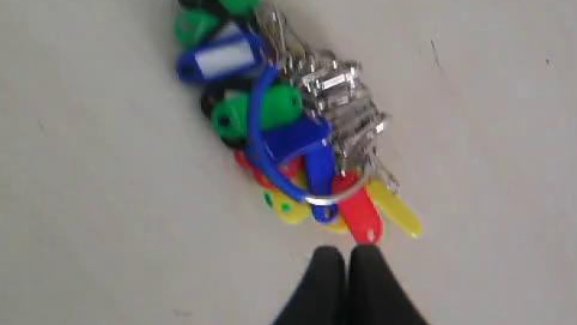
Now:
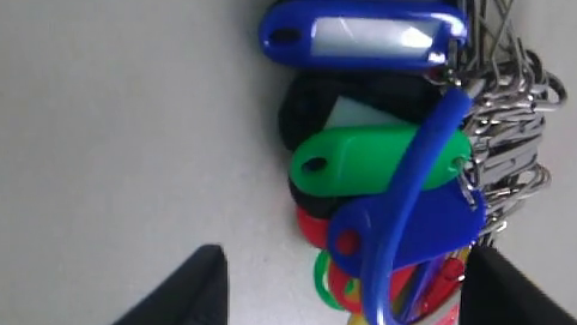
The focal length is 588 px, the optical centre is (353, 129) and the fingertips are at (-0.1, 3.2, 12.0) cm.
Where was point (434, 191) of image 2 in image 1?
[294, 121]
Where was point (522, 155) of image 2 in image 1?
[359, 104]
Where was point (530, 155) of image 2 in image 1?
[370, 106]
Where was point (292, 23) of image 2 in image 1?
[187, 63]
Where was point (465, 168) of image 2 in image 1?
[308, 107]
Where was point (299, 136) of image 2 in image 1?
[213, 112]
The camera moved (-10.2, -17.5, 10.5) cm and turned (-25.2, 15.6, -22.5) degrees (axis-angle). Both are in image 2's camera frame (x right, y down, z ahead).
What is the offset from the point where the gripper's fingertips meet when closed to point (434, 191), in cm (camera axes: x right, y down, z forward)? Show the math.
Same point in image 1: (294, 121)
Lens distortion: small
With the camera's turn undone = (294, 121) rotated by (25.2, -15.6, 22.5) degrees = (174, -227)
Shift in y = -227 - 191 = -418 px
Pixels from centre = -227 - 129 = -356 px
Depth = (focal length · move down - pixels from centre · move ahead) / shift = (588 · (-17.5) - (-356) · 10.5) / (-418) = (-10290 - (-3738)) / (-418) = -6552 / (-418) = 15.7 cm
Right of the camera = (x - centre x) · depth / focal length = (434 - 353) · 15.7 / 588 = 2.2 cm
Down from the camera = (y - centre y) · depth / focal length = (191 - 129) · 15.7 / 588 = 1.7 cm
From the fingertips = (right, down, depth) - fingertips = (2.2, 1.7, 15.7) - (-0.1, 3.2, 12.0) = (2.3, -1.5, 3.7) cm
Between the fingers? no
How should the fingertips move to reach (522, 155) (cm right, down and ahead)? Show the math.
Same point in image 1: (359, 104)
Lens distortion: small
With the camera's turn undone = (359, 104) rotated by (25.2, -15.6, 22.5) degrees = (255, -209)
Shift in y = -209 - 155 = -364 px
Pixels from centre = -209 - 129 = -338 px
Depth = (focal length · move down - pixels from centre · move ahead) / shift = (588 · (-17.5) - (-338) · 10.5) / (-364) = (-10290 - (-3549)) / (-364) = -6741 / (-364) = 18.5 cm
Right of the camera = (x - centre x) · depth / focal length = (522 - 353) · 18.5 / 588 = 5.3 cm
Down from the camera = (y - centre y) · depth / focal length = (155 - 129) · 18.5 / 588 = 0.8 cm
From the fingertips = (right, down, depth) - fingertips = (5.3, 0.8, 18.5) - (-0.1, 3.2, 12.0) = (5.4, -2.4, 6.5) cm
Between the fingers? no
